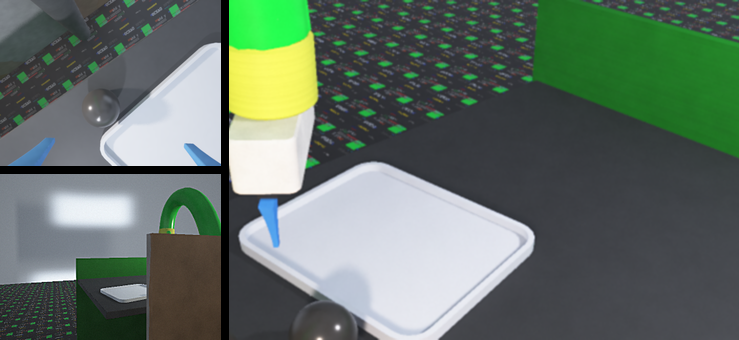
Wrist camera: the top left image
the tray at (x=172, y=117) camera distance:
11.5 in
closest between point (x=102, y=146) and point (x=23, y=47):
Point (x=102, y=146)
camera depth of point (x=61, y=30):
32.9 in
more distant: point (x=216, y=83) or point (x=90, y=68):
Point (x=90, y=68)
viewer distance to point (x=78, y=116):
11.3 in
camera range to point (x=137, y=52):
10.7 in
